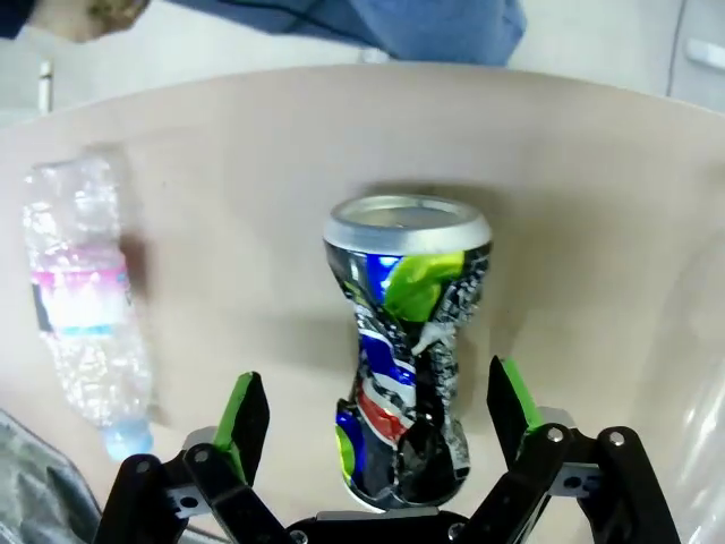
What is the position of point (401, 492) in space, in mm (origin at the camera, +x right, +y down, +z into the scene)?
(11, 68, 121)

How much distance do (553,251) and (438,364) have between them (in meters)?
0.058

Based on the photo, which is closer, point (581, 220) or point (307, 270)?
point (581, 220)

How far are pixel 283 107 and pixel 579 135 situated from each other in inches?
4.13

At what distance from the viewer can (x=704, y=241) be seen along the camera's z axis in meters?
0.115

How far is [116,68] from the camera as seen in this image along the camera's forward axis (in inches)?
44.05

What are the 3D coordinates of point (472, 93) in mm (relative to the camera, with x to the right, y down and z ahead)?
(35, -62, 124)

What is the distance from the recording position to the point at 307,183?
14.7 cm

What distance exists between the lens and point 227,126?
0.149 m

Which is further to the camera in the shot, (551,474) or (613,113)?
(613,113)

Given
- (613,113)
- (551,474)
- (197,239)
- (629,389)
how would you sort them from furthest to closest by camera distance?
1. (197,239)
2. (629,389)
3. (613,113)
4. (551,474)

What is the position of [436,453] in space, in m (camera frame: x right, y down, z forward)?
(0.022, 0.055, 0.121)

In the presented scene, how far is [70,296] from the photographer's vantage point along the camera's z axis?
0.502 feet

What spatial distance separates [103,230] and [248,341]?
3.45 inches

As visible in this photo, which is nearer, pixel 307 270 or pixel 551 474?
pixel 551 474

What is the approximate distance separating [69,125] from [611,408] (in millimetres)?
292

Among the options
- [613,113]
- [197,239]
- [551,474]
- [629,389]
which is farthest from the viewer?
[197,239]

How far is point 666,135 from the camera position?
10.9 centimetres

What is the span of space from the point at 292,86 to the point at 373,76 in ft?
0.099

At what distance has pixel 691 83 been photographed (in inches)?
25.72

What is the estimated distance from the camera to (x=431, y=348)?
0.118 metres

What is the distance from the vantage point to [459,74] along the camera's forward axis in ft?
0.404

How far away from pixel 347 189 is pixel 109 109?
0.420 ft
